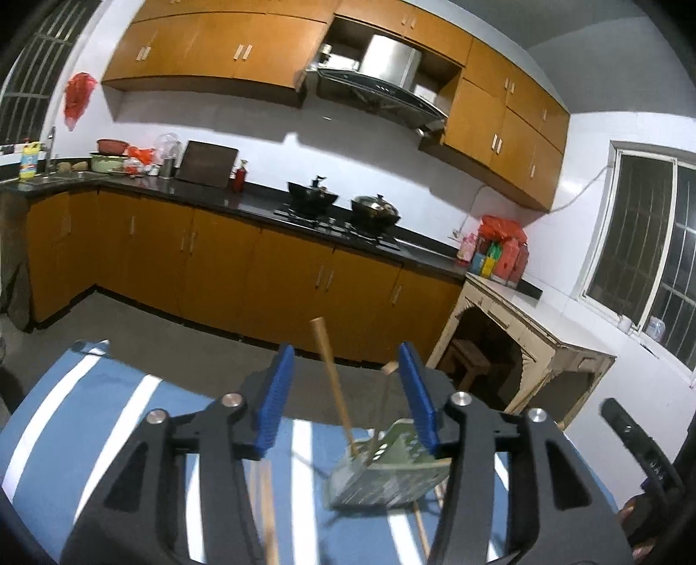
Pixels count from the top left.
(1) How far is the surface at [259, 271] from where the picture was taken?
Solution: Its depth is about 1.31 m.
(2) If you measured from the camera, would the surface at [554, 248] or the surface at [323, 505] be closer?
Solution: The nearer one is the surface at [323, 505].
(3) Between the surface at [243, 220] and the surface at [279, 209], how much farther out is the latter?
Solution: It's 0.26 m deeper.
